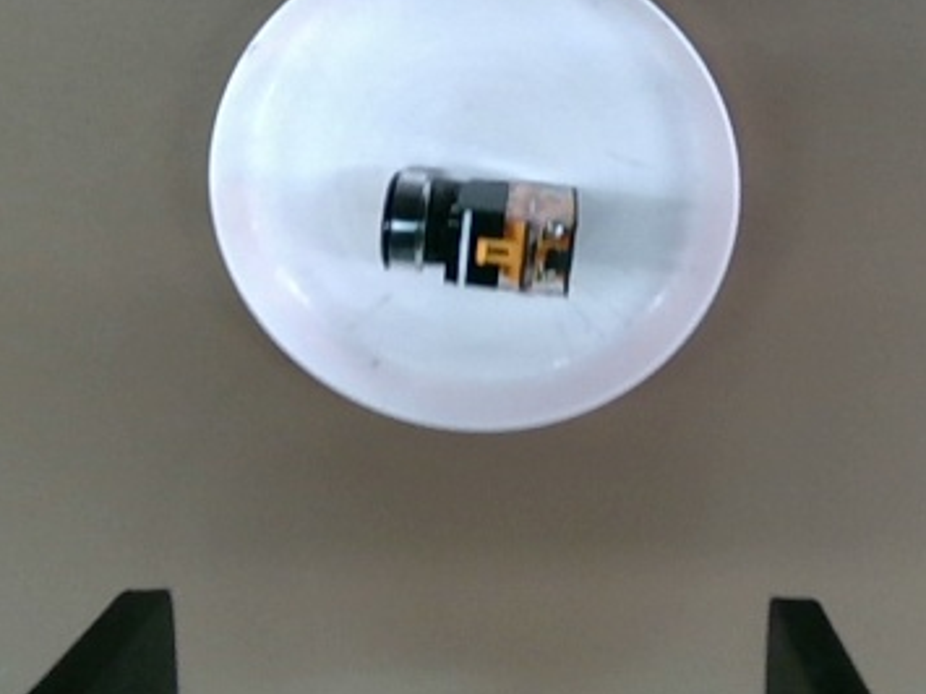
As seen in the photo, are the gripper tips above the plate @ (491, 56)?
no
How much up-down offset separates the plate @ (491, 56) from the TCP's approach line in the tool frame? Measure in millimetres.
up 106 millimetres
